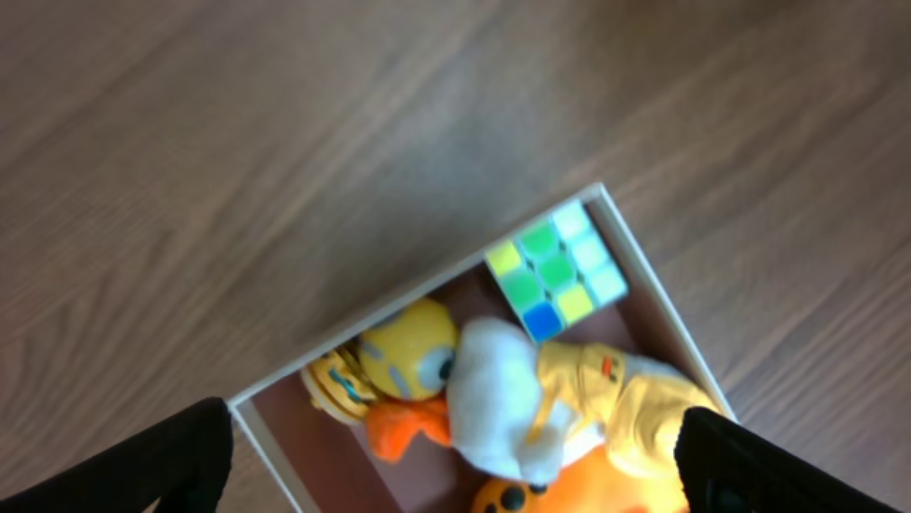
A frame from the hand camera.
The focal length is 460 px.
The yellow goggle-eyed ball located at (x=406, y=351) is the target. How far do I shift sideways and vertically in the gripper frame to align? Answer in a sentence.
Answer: To center the yellow goggle-eyed ball located at (x=406, y=351) on the tool axis, the gripper moves 2.5 cm left and 7.5 cm down.
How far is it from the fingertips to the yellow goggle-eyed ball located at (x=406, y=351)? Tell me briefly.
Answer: Around 14.4 cm to the yellow goggle-eyed ball located at (x=406, y=351).
